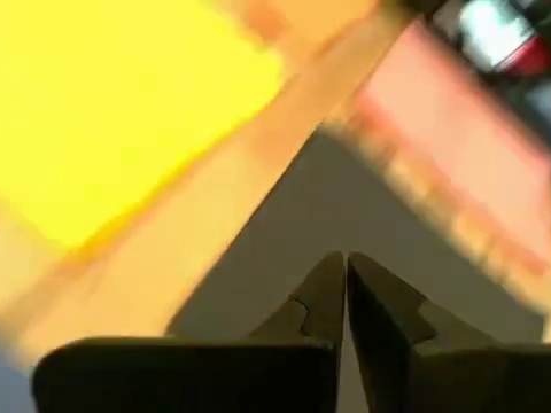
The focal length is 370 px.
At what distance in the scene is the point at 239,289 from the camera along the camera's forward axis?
26.0 centimetres

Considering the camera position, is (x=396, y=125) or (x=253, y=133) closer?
(x=253, y=133)

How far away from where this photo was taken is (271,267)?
278mm

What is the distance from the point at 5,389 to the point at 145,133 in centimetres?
17.5

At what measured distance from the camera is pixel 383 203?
1.191 ft

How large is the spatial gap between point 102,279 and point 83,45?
18.6cm

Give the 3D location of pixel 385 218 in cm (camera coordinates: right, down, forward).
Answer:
(10.7, 1.2, 35.4)

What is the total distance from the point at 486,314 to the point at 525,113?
1.357ft

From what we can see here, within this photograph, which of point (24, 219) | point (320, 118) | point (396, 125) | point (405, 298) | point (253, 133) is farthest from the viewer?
point (396, 125)

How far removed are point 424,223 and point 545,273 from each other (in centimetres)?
20.2

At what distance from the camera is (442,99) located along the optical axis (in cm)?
51.8

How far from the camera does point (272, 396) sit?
3.6cm

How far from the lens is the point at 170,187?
0.274m

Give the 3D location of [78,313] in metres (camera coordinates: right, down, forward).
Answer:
(-0.109, 0.060, 0.215)

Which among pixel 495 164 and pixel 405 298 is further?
pixel 495 164

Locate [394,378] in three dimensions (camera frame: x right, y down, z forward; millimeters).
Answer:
(22, 32, 66)

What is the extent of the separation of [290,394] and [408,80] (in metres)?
0.532

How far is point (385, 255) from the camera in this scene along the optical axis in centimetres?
33.2

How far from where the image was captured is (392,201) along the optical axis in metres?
0.370

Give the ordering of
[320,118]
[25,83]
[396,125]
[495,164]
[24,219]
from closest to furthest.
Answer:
1. [24,219]
2. [25,83]
3. [320,118]
4. [396,125]
5. [495,164]

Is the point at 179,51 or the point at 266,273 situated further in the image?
the point at 179,51

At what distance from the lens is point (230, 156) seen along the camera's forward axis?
31.2 centimetres

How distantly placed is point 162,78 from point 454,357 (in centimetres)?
31.9
